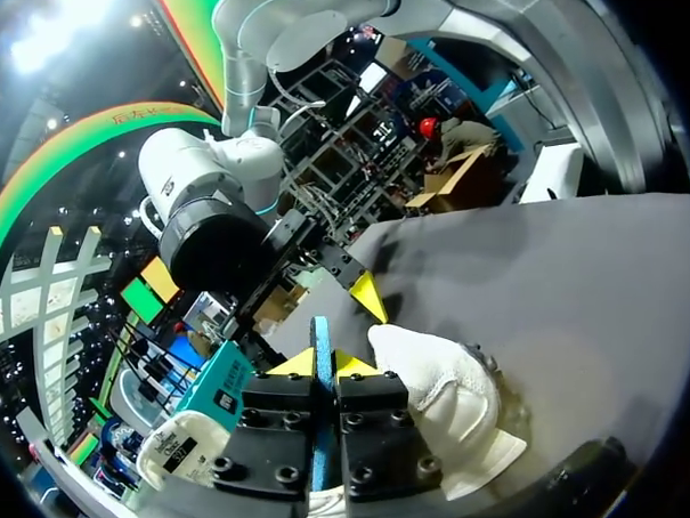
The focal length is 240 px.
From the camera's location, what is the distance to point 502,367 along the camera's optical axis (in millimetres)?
145

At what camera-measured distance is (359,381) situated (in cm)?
8.3

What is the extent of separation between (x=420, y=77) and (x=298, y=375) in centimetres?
464.4

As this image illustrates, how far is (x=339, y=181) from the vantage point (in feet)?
7.729

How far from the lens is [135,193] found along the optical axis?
11.446 ft

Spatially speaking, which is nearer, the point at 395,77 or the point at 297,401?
the point at 297,401

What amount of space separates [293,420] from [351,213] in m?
2.391

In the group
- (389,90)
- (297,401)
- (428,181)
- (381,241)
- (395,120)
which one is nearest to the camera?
(297,401)

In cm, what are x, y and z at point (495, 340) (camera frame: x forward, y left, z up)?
(17.1, -13.1, -7.0)

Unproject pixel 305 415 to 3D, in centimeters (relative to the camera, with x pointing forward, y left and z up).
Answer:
(6.7, 1.3, -5.2)

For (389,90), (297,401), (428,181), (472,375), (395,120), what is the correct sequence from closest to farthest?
(297,401) → (472,375) → (428,181) → (395,120) → (389,90)

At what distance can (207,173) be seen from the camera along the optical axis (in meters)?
0.197

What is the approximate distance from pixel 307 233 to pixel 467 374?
0.465 ft

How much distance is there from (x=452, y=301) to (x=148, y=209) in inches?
16.12

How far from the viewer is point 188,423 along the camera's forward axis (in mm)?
111

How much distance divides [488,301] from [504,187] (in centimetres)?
198.7

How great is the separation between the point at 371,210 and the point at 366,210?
0.064 metres

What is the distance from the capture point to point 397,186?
239.6 centimetres

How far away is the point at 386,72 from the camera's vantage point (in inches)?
136.41

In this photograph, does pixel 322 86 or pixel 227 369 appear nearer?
pixel 227 369

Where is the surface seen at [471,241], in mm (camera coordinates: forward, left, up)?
(311, -181, 26)

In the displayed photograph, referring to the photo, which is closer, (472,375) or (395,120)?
(472,375)

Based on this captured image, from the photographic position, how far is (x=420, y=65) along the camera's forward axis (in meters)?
3.102
